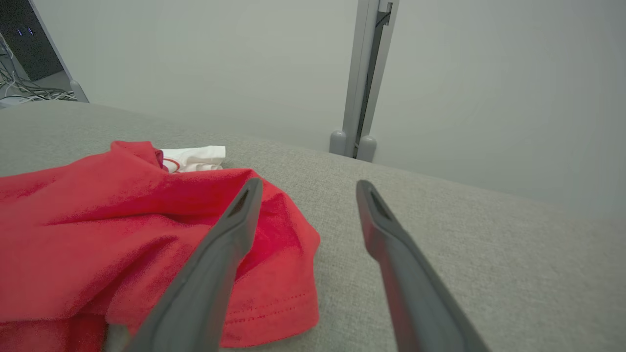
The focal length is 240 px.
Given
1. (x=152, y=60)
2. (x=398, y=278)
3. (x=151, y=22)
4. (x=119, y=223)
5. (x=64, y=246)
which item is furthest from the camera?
(x=152, y=60)

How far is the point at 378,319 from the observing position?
0.144 m

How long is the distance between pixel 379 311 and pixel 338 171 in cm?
15.1

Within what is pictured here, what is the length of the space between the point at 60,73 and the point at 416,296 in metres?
2.353

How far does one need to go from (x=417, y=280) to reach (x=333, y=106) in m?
0.504

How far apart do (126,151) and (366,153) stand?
491 millimetres

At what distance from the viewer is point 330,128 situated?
0.573 metres

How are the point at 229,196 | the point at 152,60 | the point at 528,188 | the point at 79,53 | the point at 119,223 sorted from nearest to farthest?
the point at 119,223
the point at 229,196
the point at 528,188
the point at 152,60
the point at 79,53

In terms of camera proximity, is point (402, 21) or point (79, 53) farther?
point (79, 53)

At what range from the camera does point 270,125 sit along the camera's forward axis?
62.7 centimetres

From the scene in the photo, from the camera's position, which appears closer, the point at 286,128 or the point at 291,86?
the point at 291,86

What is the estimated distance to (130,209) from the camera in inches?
5.44

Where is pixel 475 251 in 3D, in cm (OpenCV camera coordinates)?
(13.2, 6.3, 18.8)

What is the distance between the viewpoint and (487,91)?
416mm

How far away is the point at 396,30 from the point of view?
41.1 cm

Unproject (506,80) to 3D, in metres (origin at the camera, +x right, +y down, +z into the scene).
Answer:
(0.332, -0.157, 0.396)

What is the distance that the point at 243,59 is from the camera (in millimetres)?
542

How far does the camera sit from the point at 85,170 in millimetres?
139

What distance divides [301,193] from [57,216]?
0.550ft

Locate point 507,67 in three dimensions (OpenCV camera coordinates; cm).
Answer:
(32.5, -17.6, 38.5)

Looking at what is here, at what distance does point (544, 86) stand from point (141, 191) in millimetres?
566

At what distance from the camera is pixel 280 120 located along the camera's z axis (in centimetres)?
60.6
